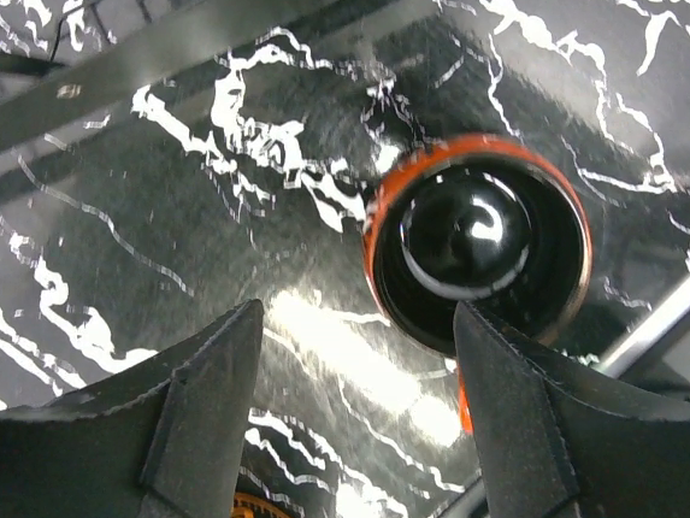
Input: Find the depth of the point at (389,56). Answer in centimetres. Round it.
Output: Approximately 20cm.
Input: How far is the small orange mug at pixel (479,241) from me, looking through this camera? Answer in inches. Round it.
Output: I'd say 8in.
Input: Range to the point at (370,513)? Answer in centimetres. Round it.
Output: About 25cm.
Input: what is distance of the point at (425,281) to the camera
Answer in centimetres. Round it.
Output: It's 20cm away.
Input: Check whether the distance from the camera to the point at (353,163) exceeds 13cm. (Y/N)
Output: Y.
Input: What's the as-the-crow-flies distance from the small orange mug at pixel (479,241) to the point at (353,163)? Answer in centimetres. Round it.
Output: They're about 7cm apart.
